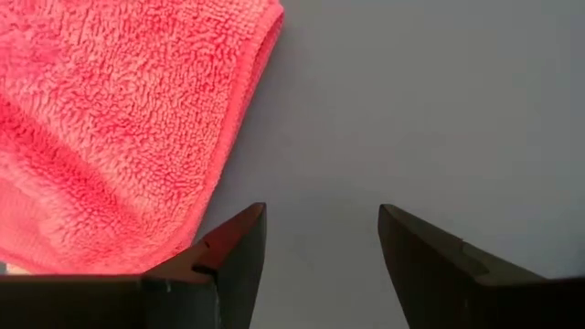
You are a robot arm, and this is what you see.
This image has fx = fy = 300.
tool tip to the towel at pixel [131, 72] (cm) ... 9
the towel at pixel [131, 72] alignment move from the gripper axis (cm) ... left: 7, then up: 5
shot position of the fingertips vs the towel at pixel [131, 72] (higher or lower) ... lower
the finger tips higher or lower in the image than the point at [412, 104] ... lower
